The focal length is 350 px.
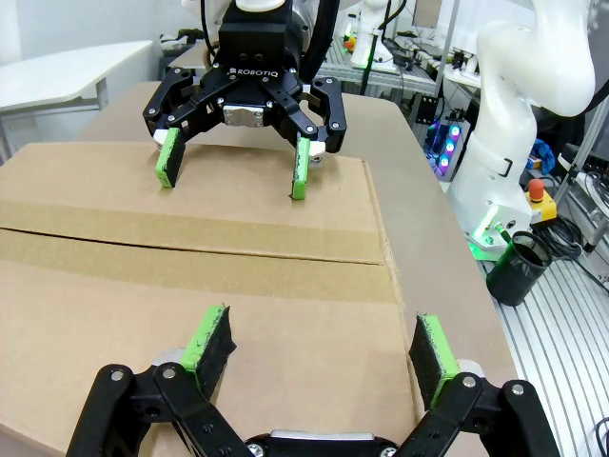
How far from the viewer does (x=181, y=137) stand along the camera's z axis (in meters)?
0.234

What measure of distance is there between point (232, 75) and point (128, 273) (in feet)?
0.557

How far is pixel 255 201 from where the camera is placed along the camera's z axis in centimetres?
22.7

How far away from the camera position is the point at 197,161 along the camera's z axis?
25.6 cm

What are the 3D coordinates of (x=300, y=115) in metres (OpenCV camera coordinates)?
(-0.003, -0.084, 0.236)

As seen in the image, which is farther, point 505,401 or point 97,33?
point 97,33

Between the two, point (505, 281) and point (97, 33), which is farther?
point (97, 33)

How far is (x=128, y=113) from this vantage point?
0.565m

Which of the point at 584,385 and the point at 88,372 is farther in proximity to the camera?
the point at 584,385

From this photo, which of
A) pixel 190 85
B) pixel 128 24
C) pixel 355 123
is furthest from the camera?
pixel 128 24

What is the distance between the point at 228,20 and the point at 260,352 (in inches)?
9.29

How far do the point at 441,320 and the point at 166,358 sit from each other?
0.878ft

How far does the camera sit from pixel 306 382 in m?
0.141

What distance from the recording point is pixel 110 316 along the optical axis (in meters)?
0.150

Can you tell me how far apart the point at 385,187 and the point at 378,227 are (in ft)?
0.813

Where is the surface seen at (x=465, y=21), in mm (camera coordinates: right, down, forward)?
(761, -1003, 1292)

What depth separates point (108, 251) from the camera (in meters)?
0.181

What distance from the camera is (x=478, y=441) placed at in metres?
0.212

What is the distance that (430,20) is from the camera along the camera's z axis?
1862 mm

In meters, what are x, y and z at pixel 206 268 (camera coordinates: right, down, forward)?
(-0.054, 0.019, 0.182)

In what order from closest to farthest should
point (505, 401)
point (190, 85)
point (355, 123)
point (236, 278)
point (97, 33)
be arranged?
1. point (505, 401)
2. point (236, 278)
3. point (190, 85)
4. point (355, 123)
5. point (97, 33)
